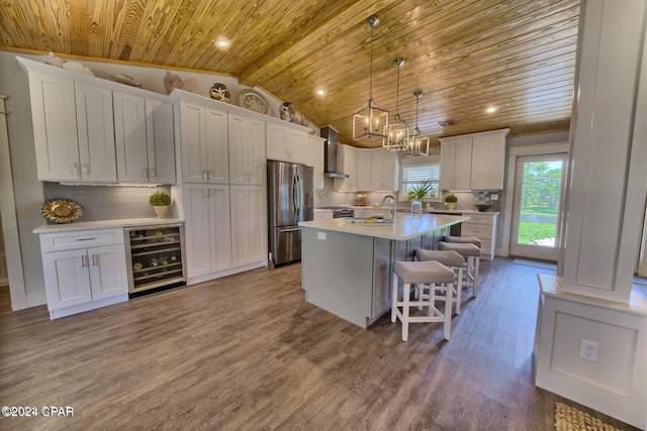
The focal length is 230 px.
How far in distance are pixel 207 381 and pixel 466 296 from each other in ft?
9.54

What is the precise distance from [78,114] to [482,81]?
5.07m

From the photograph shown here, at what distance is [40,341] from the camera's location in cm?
193

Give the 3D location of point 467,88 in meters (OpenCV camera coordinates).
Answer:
(2.18, -1.93, 3.45)

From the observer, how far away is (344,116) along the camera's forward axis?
4.91 metres

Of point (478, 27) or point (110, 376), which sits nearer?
point (110, 376)

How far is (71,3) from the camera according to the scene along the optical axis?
6.56 ft

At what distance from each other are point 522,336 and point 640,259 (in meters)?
3.71

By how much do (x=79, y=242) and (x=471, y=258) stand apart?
4.89m

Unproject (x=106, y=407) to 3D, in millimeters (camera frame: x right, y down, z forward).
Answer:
(-1276, 1130, 1338)

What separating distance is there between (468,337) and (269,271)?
9.16ft

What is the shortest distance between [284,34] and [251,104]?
1.37m

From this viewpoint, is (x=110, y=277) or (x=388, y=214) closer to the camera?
(x=110, y=277)

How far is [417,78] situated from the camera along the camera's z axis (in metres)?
3.32

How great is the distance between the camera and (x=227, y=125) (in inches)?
132

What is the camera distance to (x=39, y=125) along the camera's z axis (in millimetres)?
2279

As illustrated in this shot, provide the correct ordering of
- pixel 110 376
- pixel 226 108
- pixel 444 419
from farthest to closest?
1. pixel 226 108
2. pixel 110 376
3. pixel 444 419

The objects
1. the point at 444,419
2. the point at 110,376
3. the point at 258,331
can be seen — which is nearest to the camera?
the point at 444,419

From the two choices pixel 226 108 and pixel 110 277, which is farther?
pixel 226 108

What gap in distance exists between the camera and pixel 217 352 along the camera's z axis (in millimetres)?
1812

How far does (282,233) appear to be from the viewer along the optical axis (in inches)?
156

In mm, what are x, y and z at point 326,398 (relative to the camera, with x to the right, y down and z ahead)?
(16, 1132, 1407)

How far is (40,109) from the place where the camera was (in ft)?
7.45
